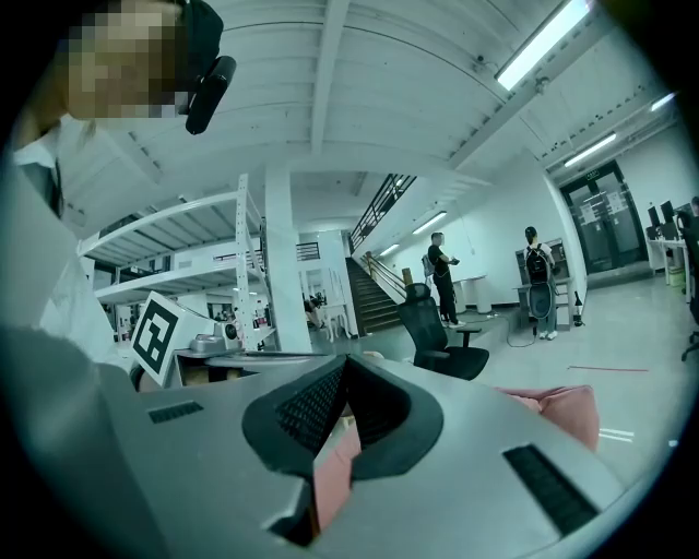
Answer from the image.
Question: Determine whether the spot at pixel (328,158) or the spot at pixel (431,170) is closer to the camera. Tell me briefly.
Answer: The spot at pixel (328,158), it seems.

Question: quick check: the spot at pixel (400,162) or the spot at pixel (269,159) closer to cam? Answer in a sentence.
Answer: That's the spot at pixel (269,159).

Question: which is nearer, the spot at pixel (464,249) or the spot at pixel (285,273)
Answer in a sentence.
Answer: The spot at pixel (285,273) is closer.

Question: Estimate how far from the lens the spot at pixel (403,219) is. (in m) A rough figure will do. Tell me briefly.
Answer: 4.2m.

Question: How far is it from the spot at pixel (269,159) over to the spot at pixel (400,162), in m? A rough figure will do. Tell me briefly.
Answer: 1.6m

